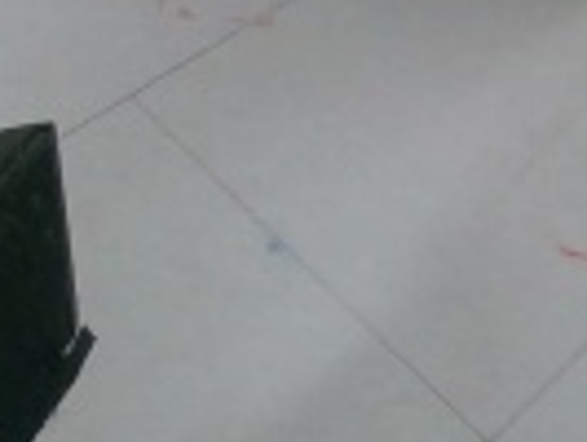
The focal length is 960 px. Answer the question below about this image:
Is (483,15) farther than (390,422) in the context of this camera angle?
Yes

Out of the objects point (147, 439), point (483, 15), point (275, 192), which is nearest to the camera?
point (147, 439)

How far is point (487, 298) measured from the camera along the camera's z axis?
6.51 inches

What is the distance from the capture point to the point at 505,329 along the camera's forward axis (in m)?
0.162

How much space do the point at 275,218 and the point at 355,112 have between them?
0.029m

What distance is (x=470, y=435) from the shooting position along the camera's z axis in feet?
0.495

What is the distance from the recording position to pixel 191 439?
0.148 meters

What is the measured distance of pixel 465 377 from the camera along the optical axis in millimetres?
157

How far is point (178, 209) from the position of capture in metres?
0.172

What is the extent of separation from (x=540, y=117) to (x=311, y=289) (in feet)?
0.201

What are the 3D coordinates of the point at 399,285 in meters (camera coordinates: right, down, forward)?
(0.019, 0.011, 0.166)

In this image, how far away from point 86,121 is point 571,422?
0.102 metres

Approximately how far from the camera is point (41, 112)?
18.2 cm

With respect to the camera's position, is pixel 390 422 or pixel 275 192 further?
pixel 275 192

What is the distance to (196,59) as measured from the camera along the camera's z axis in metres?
0.191

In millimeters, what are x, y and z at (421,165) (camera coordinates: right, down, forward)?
(24, -10, 180)

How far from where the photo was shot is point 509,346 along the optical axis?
160 mm

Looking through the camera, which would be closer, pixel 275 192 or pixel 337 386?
pixel 337 386

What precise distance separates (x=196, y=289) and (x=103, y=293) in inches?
0.60

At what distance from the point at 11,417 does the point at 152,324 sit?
6.9 cm

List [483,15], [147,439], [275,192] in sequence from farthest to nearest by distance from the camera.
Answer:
[483,15] → [275,192] → [147,439]

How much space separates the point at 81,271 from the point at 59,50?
0.050 metres

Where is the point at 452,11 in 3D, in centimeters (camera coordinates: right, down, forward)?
(3.4, -4.4, 20.3)
